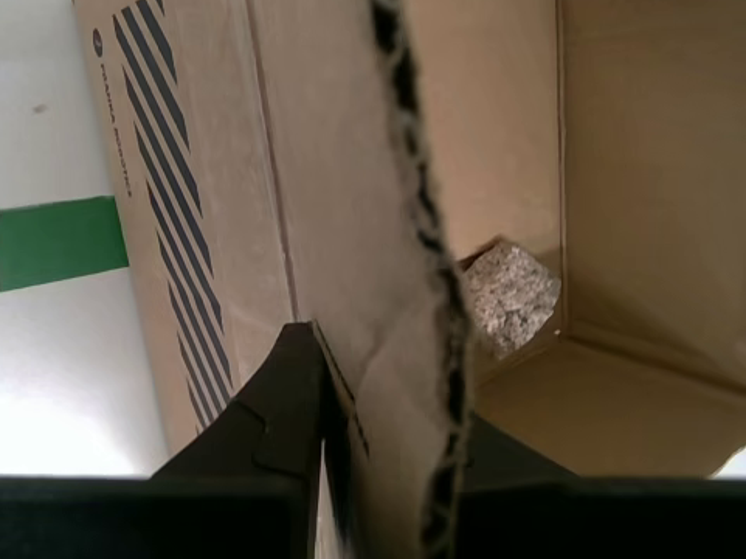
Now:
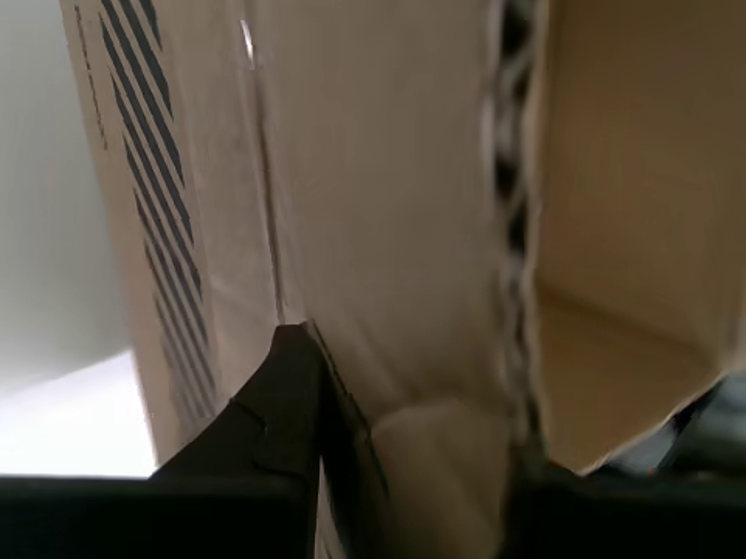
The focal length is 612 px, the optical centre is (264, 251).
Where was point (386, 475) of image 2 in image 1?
on the gripper
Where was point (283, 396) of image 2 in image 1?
on the gripper
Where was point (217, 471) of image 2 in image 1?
on the gripper
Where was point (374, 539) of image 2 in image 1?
on the gripper
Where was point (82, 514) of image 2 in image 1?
on the gripper
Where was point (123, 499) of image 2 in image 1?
on the gripper
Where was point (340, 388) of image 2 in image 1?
on the gripper
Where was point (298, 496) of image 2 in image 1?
on the gripper
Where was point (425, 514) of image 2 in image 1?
on the gripper
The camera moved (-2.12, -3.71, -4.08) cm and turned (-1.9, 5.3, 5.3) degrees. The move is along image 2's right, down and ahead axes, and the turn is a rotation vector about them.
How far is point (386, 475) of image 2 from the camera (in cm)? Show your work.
Match in image 1: it moves with the camera, so can't triangulate
Depth by eye ~ 7.0 cm
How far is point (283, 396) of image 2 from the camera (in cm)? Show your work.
Match in image 1: it moves with the camera, so can't triangulate
Depth by eye ~ 7.5 cm
